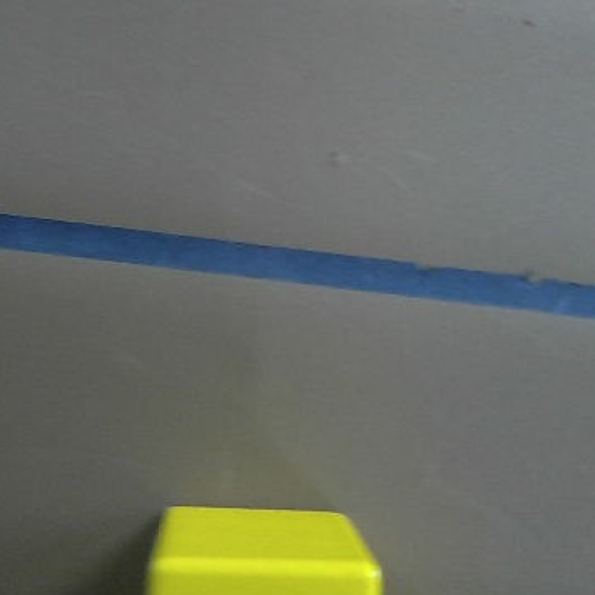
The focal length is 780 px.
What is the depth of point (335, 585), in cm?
16.8
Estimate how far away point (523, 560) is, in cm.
21.7
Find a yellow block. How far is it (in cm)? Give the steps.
Pixel: (221, 560)
Edges: (151, 560), (375, 560)
Size in the image = 375 − 151 = 224 px
True size ≈ 5.0 cm
Distance from the camera = focal length × true size ÷ size in the image = 780 × 5.0 ÷ 224 = 17.4 cm
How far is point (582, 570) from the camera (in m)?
0.218
